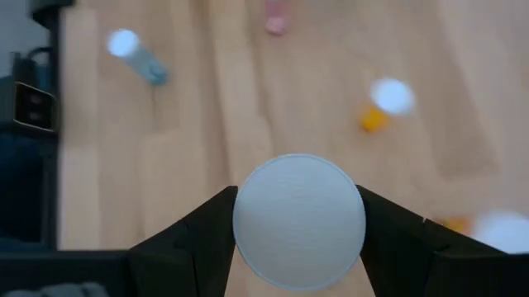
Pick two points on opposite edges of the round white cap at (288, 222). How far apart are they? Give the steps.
True span ~ 4.3 cm
Edge pixels: (233, 222), (365, 222)
Span in pixels = 365 - 233 = 132 px
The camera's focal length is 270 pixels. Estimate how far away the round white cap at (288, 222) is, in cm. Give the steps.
Depth = focal length * true span / span in pixels = 270 * 4.3 / 132 = 8.8 cm
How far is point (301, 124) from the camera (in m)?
0.260
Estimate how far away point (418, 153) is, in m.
0.241
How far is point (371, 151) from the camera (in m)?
0.246
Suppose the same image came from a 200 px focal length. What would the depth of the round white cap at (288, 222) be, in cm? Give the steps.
Depth = focal length * true span / span in pixels = 200 * 4.3 / 132 = 6.5 cm
